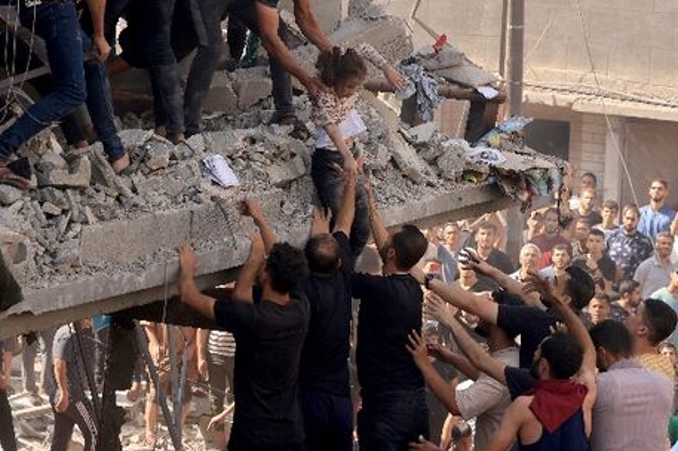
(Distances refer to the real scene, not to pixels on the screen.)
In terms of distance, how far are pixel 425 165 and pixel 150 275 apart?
3.12m

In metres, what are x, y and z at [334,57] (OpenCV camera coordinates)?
(-0.03, -0.97, 11.50)

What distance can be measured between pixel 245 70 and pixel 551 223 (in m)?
5.88

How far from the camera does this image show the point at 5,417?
14.5 metres

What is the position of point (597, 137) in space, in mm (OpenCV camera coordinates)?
(3300, -1130, 25726)

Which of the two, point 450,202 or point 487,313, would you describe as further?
point 450,202

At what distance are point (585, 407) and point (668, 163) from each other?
16204 millimetres

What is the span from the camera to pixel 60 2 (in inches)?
406

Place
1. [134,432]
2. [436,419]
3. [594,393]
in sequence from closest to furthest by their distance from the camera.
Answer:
1. [594,393]
2. [436,419]
3. [134,432]

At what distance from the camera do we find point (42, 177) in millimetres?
10393

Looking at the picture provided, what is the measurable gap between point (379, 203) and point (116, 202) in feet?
7.66

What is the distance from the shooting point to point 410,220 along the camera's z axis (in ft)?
42.1

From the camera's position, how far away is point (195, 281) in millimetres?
11228

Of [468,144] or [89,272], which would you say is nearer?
[89,272]

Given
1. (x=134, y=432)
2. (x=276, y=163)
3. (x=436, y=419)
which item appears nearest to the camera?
(x=276, y=163)

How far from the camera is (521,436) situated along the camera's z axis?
9.36m

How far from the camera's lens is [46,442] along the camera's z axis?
681 inches

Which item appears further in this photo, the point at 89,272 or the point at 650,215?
the point at 650,215

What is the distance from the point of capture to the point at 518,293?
433 inches

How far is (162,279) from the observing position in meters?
10.7

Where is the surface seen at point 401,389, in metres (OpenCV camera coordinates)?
(0.33, 0.86, 10.51)

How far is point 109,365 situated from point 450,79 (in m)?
3.26

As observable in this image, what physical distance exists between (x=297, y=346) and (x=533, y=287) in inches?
66.7
